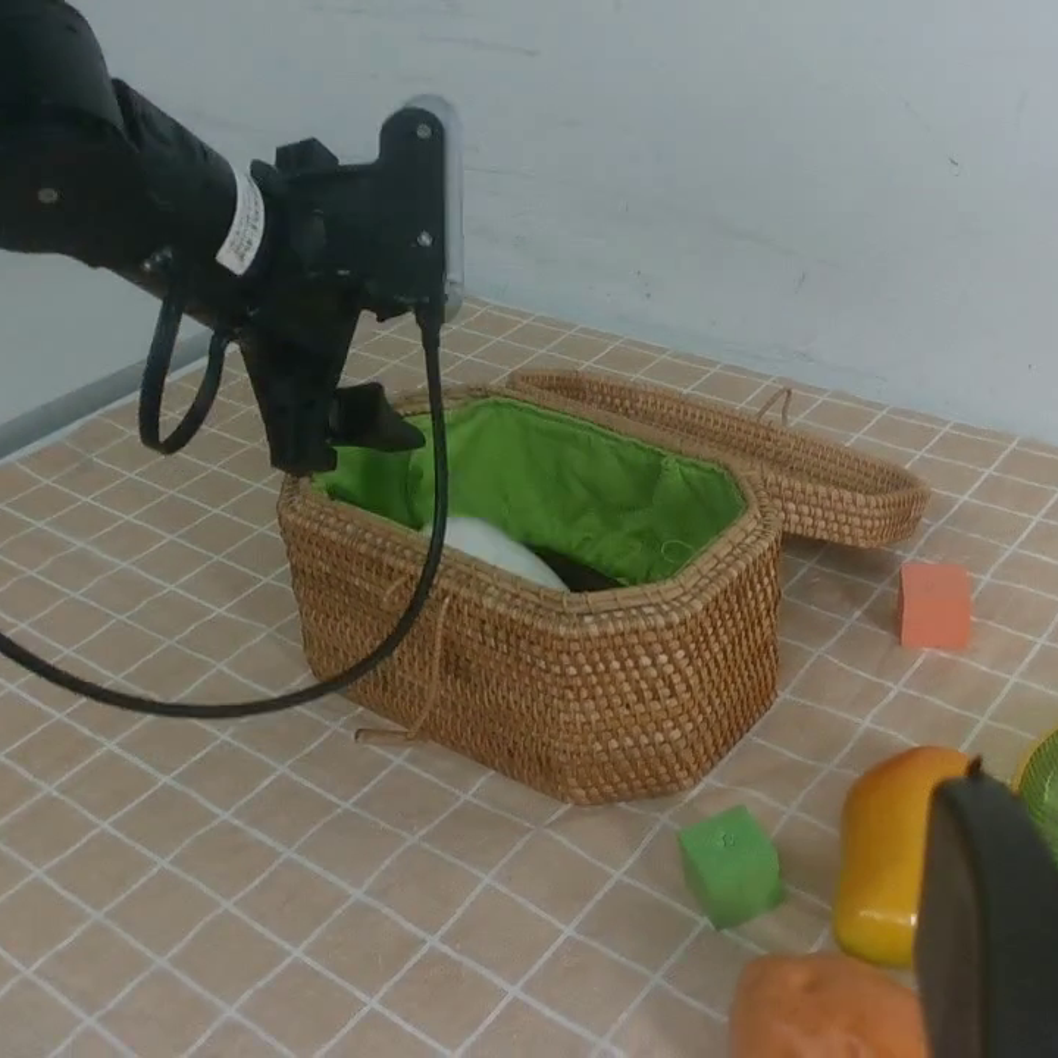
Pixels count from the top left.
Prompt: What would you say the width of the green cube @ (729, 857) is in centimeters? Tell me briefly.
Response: Somewhere near 4.2 cm.

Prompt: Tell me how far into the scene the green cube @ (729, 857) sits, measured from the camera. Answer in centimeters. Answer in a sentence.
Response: Its depth is about 58.7 cm.

